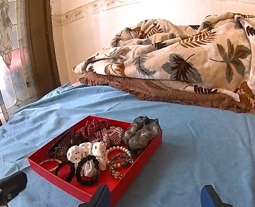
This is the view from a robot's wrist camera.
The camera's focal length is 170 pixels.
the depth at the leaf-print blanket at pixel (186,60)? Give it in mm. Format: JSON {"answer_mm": 577}
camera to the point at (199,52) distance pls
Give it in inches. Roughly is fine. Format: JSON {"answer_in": 22}
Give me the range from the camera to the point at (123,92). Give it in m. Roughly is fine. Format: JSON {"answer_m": 0.74}
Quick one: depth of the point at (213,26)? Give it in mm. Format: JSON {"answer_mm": 689}
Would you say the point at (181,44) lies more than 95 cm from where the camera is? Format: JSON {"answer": false}
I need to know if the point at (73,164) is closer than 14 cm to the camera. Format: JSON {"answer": false}
